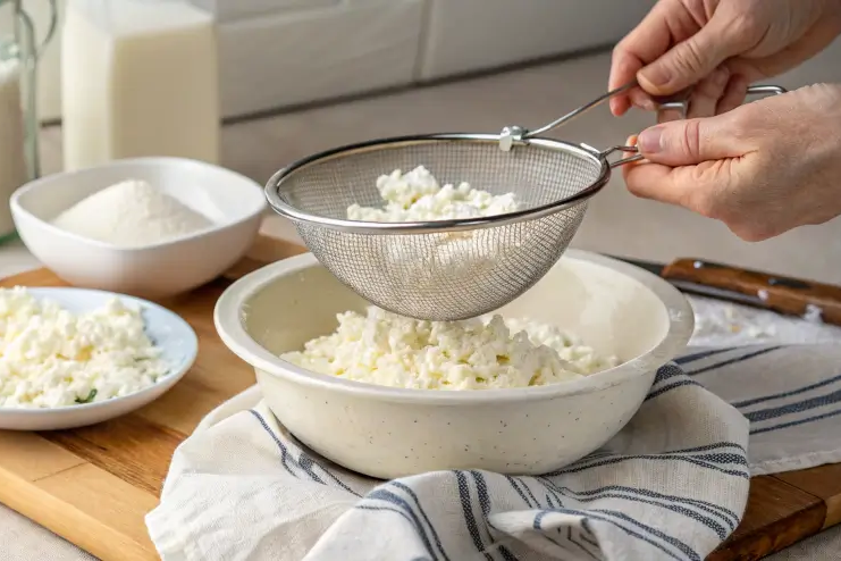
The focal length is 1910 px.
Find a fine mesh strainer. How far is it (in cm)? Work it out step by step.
Pixel: (447, 248)
Edge pixels: (302, 239), (779, 89)
Apparent size = √((779 − 302)² + (239 − 89)²) = 500 px
True size ≈ 26.2 cm
Distance from the camera = focal length × true size ÷ apparent size = 1910 × 26.2 ÷ 500 = 100.1 cm
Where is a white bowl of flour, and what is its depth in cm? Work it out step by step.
Pixel: (141, 223)
Edge pixels: (16, 225), (259, 220)
Apparent size = √((259 − 16)² + (225 − 220)²) = 243 px
True size ≈ 15.8 cm
Distance from the camera = focal length × true size ÷ apparent size = 1910 × 15.8 ÷ 243 = 124.2 cm
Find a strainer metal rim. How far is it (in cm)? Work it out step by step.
Pixel: (435, 225)
Edge pixels: (265, 194), (608, 177)
Apparent size = √((608 − 265)² + (194 − 177)²) = 343 px
True size ≈ 17.4 cm
Distance from the camera = focal length × true size ÷ apparent size = 1910 × 17.4 ÷ 343 = 96.9 cm
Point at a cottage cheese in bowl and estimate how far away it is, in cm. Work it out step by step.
Pixel: (447, 352)
Edge pixels: (284, 354), (615, 359)
Apparent size = √((615 − 284)² + (359 − 354)²) = 331 px
True size ≈ 17.1 cm
Distance from the camera = focal length × true size ÷ apparent size = 1910 × 17.1 ÷ 331 = 98.7 cm
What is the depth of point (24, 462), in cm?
101.3
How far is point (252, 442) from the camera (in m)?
1.000
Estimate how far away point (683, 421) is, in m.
1.018
